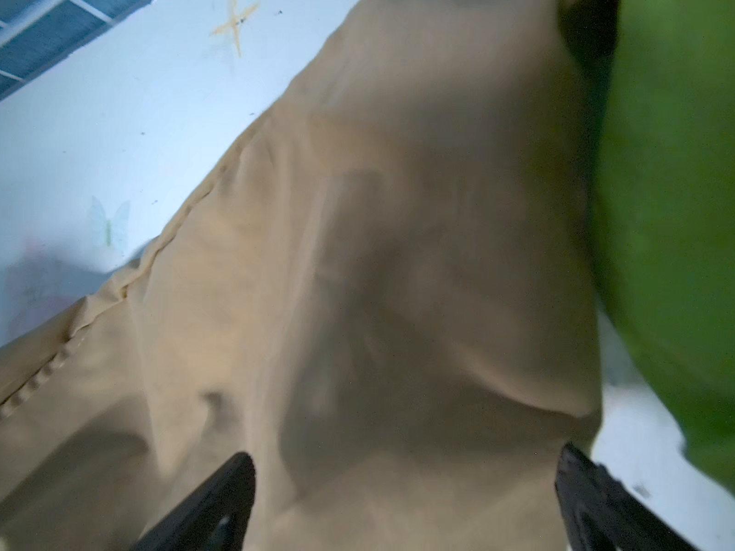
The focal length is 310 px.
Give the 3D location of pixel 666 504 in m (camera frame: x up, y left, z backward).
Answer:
(-0.075, -0.104, -0.094)

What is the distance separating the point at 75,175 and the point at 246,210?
173mm

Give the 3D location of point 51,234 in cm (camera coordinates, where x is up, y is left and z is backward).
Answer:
(2.9, 23.7, -26.4)

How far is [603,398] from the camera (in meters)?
0.102

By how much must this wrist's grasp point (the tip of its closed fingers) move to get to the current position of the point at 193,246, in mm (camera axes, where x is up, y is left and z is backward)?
(67, 102, -87)

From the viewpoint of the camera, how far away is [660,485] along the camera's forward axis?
9.5 centimetres

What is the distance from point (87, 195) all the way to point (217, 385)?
169mm

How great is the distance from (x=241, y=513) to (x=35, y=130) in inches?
13.02

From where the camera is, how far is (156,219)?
212 millimetres

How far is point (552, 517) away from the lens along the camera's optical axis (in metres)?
0.100

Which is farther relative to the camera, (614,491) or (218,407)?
(218,407)

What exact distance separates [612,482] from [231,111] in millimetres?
221

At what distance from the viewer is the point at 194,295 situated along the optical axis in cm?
18.2

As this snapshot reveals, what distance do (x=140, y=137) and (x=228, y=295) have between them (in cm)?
12.4

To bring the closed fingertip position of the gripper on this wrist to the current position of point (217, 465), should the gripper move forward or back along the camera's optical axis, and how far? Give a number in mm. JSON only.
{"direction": "forward", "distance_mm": 90}

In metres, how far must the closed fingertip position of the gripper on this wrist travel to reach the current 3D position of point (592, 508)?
0.051

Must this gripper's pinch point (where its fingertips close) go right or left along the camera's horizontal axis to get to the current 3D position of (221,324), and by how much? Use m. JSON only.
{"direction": "left", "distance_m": 0.088}

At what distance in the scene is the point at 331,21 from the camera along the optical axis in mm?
153

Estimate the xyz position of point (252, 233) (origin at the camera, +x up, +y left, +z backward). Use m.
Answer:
(0.020, 0.057, -0.167)

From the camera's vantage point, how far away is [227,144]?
185mm

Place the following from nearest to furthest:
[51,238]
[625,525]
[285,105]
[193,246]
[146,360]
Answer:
[625,525] < [285,105] < [193,246] < [146,360] < [51,238]

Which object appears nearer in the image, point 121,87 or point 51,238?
point 121,87

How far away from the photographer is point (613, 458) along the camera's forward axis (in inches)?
3.97

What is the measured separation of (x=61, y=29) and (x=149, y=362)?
229 millimetres

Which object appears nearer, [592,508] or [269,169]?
[592,508]

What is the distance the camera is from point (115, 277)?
0.725 ft

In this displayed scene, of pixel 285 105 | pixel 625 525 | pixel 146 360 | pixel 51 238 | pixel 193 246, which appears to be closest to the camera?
pixel 625 525
